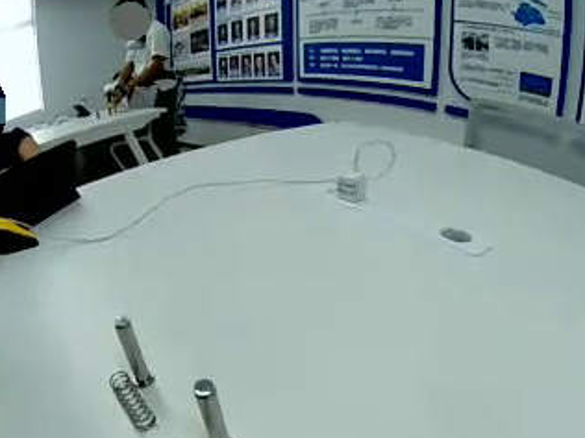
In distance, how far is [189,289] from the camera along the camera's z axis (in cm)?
36.8

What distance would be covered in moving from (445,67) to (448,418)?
225.4 centimetres

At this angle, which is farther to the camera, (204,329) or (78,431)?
(204,329)

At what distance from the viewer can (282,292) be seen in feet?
1.166

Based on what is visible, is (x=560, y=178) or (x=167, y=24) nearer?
(x=560, y=178)

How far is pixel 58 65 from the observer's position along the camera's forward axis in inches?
145.30

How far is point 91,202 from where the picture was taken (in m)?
0.657

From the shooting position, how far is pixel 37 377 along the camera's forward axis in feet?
0.839

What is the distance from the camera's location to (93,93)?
408.7 centimetres

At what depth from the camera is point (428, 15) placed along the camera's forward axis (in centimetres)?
200.5

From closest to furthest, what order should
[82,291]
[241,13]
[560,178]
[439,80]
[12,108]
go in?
[82,291], [560,178], [439,80], [241,13], [12,108]

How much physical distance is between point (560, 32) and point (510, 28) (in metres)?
0.277

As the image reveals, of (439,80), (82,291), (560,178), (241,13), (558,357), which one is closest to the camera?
(558,357)

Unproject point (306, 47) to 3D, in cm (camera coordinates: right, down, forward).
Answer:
(8.8, -132.9, 277.9)

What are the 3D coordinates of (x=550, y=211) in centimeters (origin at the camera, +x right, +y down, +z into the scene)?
(44.2, -3.8, 57.5)

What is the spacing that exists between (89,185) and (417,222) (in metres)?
0.661

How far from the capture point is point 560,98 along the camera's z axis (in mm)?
1601

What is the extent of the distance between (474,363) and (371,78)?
2.479 metres

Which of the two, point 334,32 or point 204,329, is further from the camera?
point 334,32

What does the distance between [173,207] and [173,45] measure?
431.3cm

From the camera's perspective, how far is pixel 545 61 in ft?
5.237

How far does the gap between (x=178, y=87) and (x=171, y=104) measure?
0.157 meters

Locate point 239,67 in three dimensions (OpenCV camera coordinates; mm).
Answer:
(-486, -1430, 3421)
